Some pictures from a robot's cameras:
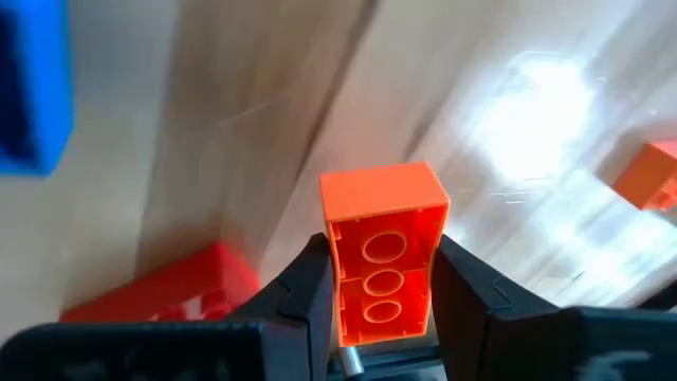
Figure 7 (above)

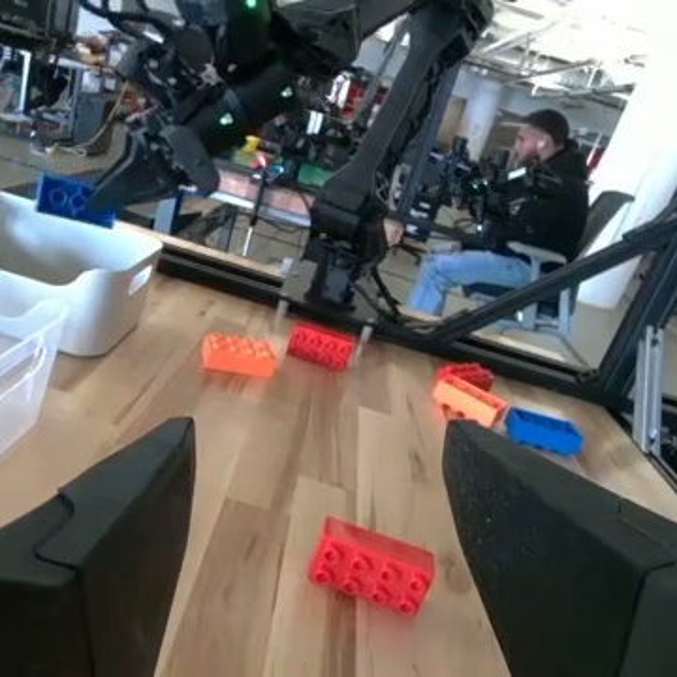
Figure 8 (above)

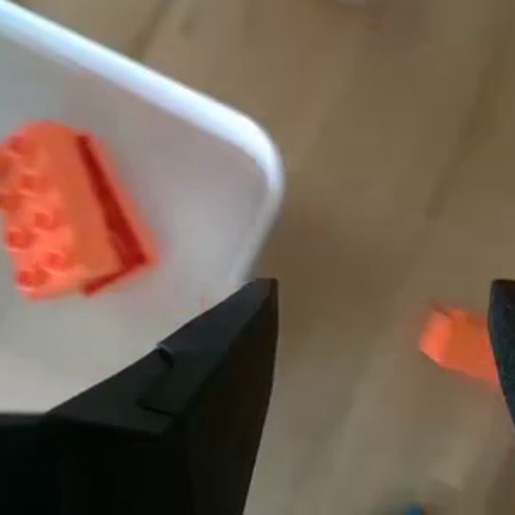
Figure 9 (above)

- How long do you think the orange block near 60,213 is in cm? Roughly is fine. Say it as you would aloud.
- seven centimetres
